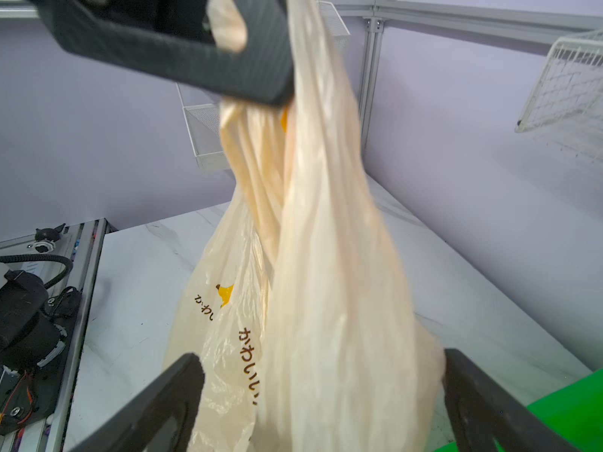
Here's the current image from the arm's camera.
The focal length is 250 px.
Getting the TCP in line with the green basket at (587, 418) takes thirty-four centimetres right and twenty-six centimetres down.
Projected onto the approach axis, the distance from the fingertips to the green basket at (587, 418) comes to eleven centimetres.
